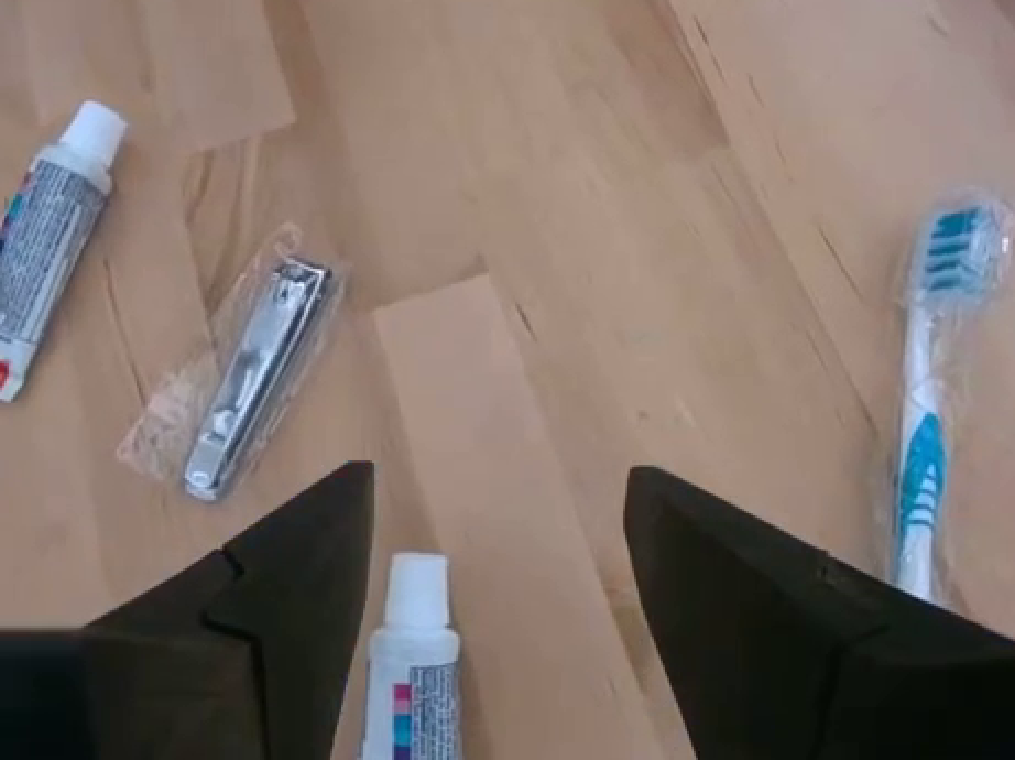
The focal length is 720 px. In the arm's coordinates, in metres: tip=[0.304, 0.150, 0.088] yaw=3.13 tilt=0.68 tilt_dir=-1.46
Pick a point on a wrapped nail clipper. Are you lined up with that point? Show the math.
Wrapped nail clipper: at (245, 368)
Where the gripper would land if lowered vertically: (518, 543)
Error right in the picture: about -0.082 m
Error up in the picture: about 0.051 m
Picture right, in the arm's axes = (cos(yaw), sin(yaw)) = (cos(3.13), sin(3.13)) = (-1.000, 0.012)
Picture up, in the arm's axes = (-sin(yaw), cos(yaw)) = (-0.012, -1.000)
Move = error right * picture right + error up * picture up = -0.082 * (-1.000, 0.012) + 0.051 * (-0.012, -1.000) = (0.081, -0.052) m
Goal = tip + move = (0.304, 0.150) + (0.081, -0.052) = (0.385, 0.098) m
Distance to move = sqrt(0.081^2 + (-0.052)^2) = 0.096 m
Lined up (within 0.02 m)? 0.096 >= 0.02, so no
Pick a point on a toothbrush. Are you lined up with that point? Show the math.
Toothbrush: at (932, 386)
Where the gripper would land if lowered vertically: (518, 543)
Error right in the picture: about 0.121 m
Error up in the picture: about 0.044 m
Picture right, in the arm's axes = (cos(yaw), sin(yaw)) = (cos(3.13), sin(3.13)) = (-1.000, 0.012)
Picture up, in the arm's axes = (-sin(yaw), cos(yaw)) = (-0.012, -1.000)
Move = error right * picture right + error up * picture up = 0.121 * (-1.000, 0.012) + 0.044 * (-0.012, -1.000) = (-0.122, -0.043) m
Goal = tip + move = (0.304, 0.150) + (-0.122, -0.043) = (0.182, 0.107) m
Distance to move = sqrt((-0.122)^2 + (-0.043)^2) = 0.129 m
Lined up (within 0.02 m)? 0.129 >= 0.02, so no
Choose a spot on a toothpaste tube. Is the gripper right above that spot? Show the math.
Toothpaste tube: at (23, 254)
Where the gripper would land if lowered vertically: (518, 543)
Error right in the picture: about -0.156 m
Error up in the picture: about 0.089 m
Picture right, in the arm's axes = (cos(yaw), sin(yaw)) = (cos(3.13), sin(3.13)) = (-1.000, 0.012)
Picture up, in the arm's axes = (-sin(yaw), cos(yaw)) = (-0.012, -1.000)
Move = error right * picture right + error up * picture up = -0.156 * (-1.000, 0.012) + 0.089 * (-0.012, -1.000) = (0.155, -0.091) m
Goal = tip + move = (0.304, 0.150) + (0.155, -0.091) = (0.459, 0.059) m
Distance to move = sqrt(0.155^2 + (-0.091)^2) = 0.180 m
Lined up (within 0.02 m)? 0.180 >= 0.02, so no
